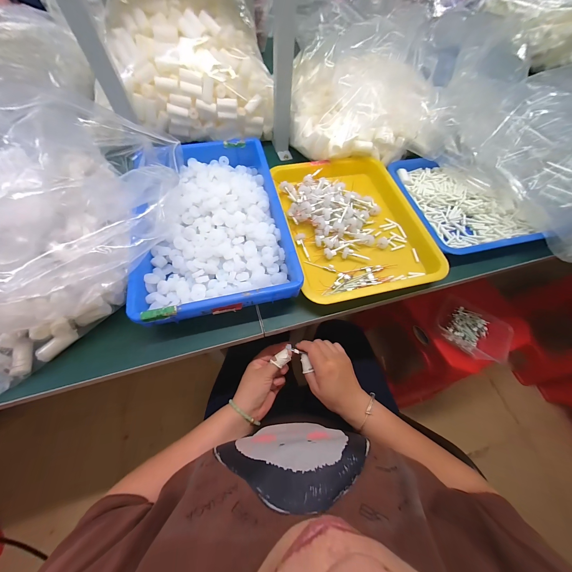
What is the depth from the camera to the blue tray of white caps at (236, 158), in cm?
44.8
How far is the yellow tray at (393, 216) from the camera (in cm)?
47.9
